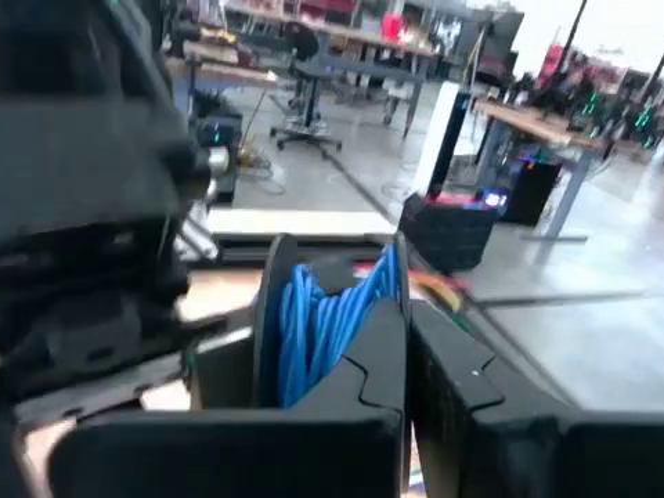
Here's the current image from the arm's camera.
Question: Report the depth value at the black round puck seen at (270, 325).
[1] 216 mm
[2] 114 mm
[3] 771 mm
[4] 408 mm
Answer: [2]

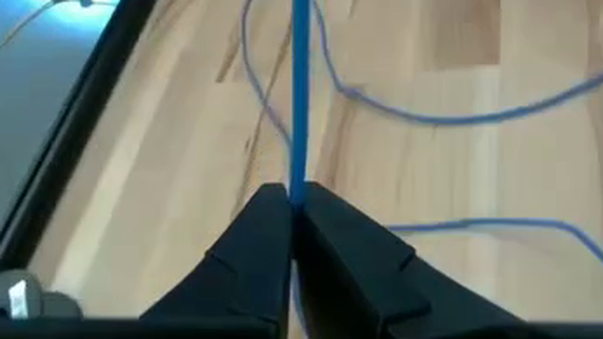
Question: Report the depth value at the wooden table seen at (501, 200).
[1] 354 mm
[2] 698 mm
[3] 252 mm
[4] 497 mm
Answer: [3]

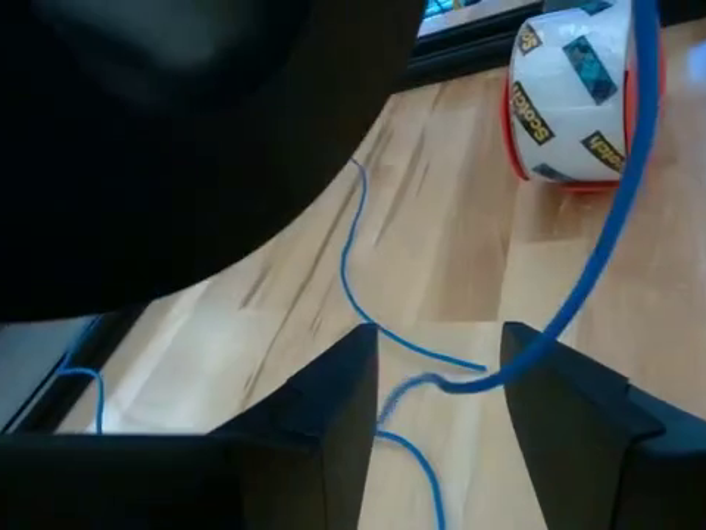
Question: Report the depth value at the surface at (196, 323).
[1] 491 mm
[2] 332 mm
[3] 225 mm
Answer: [2]

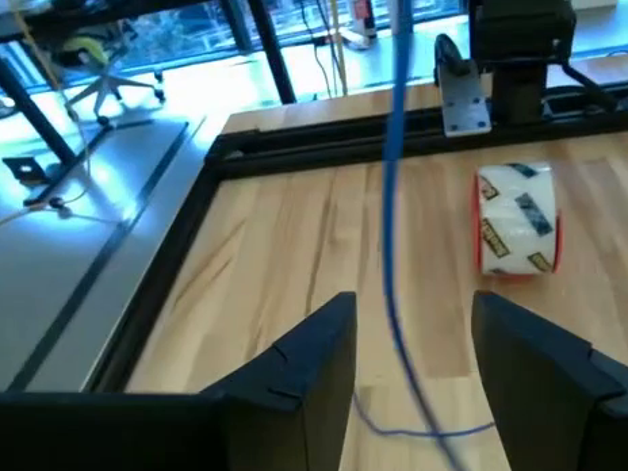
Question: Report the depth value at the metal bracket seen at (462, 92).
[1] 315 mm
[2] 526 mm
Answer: [2]

